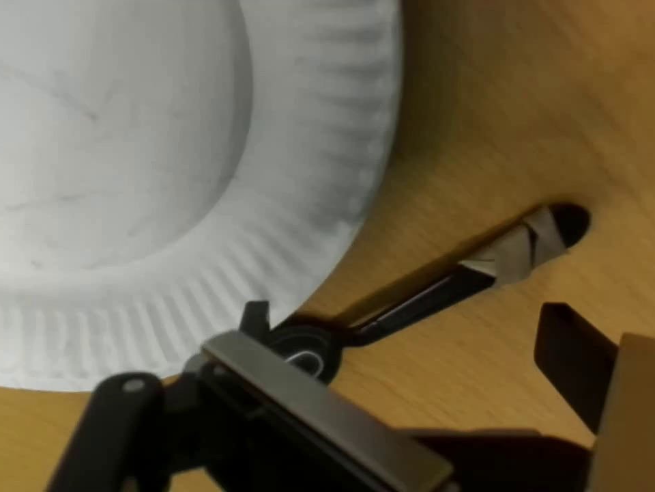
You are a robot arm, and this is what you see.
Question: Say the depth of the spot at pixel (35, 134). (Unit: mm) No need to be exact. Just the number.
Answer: 150

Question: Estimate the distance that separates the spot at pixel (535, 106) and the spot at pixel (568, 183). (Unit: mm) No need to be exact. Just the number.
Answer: 31

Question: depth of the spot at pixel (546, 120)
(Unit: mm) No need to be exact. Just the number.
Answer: 157

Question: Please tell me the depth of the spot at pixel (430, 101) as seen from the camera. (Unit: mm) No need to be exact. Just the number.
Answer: 152

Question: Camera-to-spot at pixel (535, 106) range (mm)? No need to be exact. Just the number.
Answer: 154

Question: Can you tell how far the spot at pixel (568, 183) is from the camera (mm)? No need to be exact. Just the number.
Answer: 169

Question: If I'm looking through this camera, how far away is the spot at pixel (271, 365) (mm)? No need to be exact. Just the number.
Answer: 108

